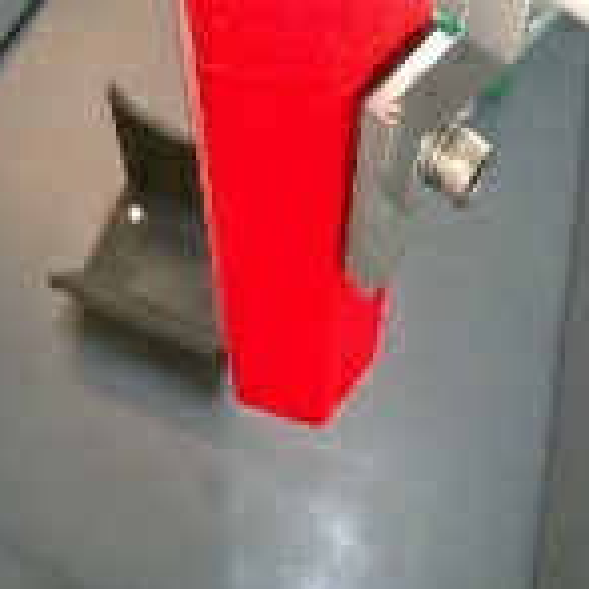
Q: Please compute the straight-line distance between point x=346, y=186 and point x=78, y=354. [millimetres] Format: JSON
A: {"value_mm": 340}
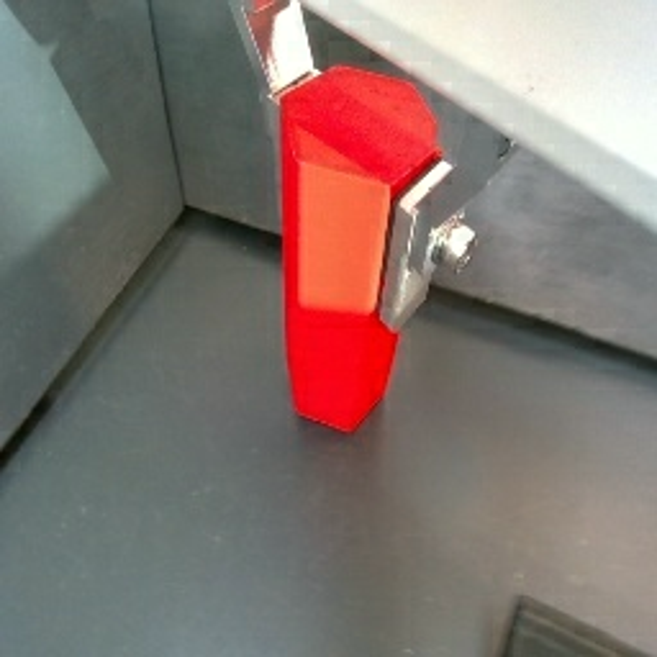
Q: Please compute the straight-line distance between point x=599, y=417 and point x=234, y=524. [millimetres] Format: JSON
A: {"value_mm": 173}
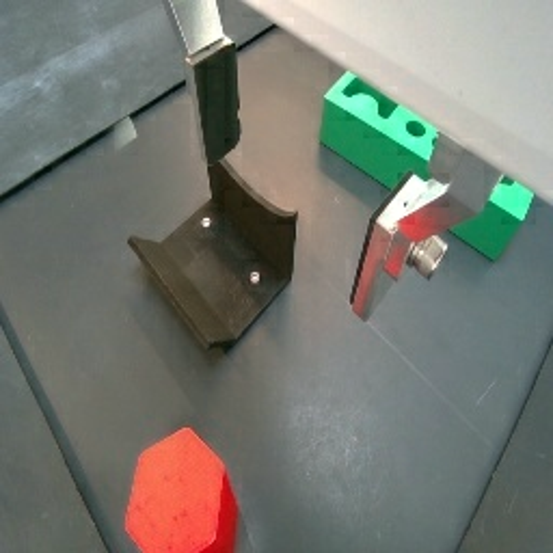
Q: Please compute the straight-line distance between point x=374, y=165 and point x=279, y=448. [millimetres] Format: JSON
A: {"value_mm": 266}
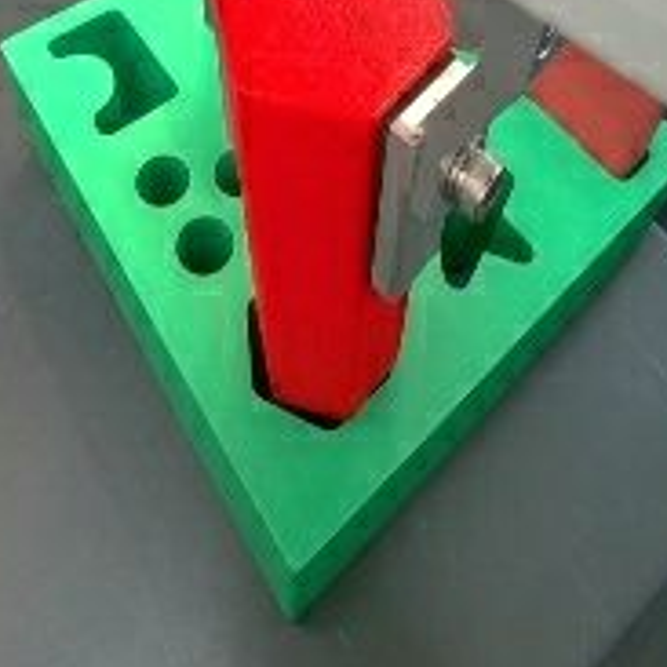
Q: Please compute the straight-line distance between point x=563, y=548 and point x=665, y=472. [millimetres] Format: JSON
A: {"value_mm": 56}
